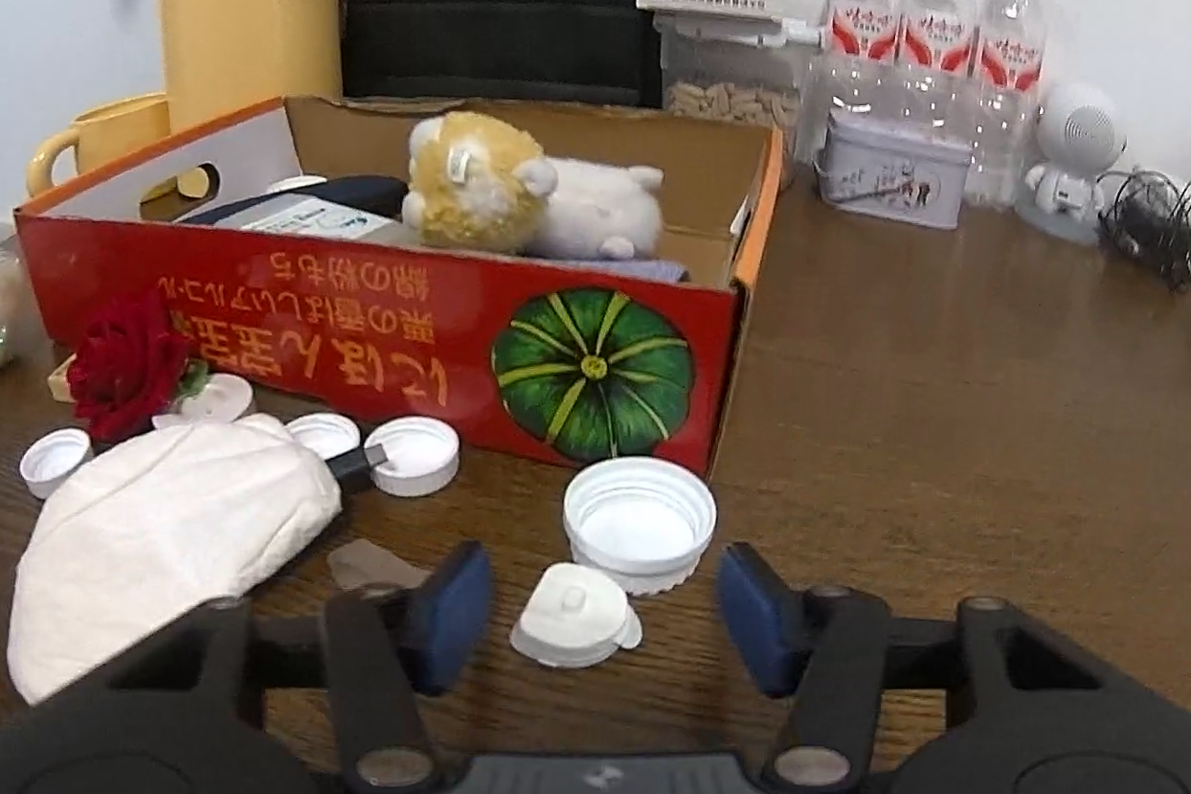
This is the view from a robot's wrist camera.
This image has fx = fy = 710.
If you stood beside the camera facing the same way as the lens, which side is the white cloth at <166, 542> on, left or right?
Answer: left
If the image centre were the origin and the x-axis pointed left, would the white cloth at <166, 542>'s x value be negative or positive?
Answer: positive
